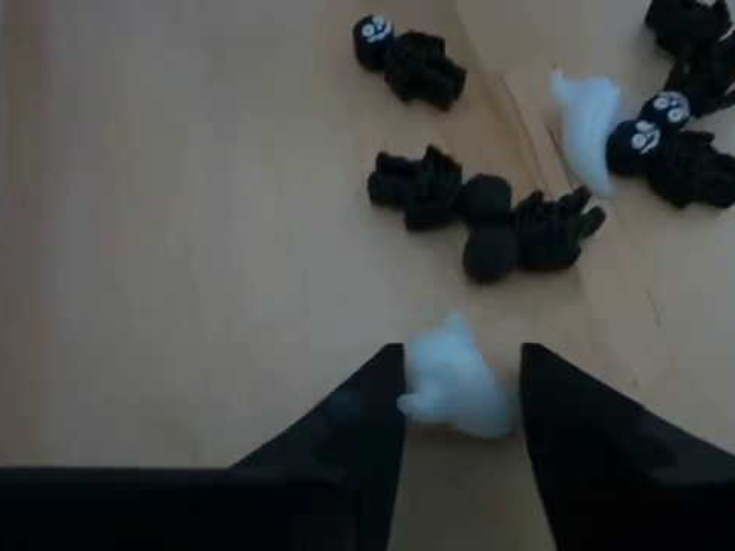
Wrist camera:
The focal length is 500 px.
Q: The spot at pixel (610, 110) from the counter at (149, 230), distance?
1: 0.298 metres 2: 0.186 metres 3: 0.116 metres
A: 3
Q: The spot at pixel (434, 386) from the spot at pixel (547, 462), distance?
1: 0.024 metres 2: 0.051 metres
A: 1
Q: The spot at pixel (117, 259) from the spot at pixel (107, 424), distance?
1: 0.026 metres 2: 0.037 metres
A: 2
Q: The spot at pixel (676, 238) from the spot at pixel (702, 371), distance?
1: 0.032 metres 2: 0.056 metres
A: 1
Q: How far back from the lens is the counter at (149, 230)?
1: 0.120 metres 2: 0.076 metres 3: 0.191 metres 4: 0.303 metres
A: 1
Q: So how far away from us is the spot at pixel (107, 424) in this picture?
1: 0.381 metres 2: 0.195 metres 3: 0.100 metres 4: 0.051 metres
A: 3
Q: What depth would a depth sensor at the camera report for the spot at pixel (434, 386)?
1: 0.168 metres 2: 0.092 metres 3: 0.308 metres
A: 2
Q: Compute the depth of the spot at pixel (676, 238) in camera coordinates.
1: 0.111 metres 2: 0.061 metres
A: 1
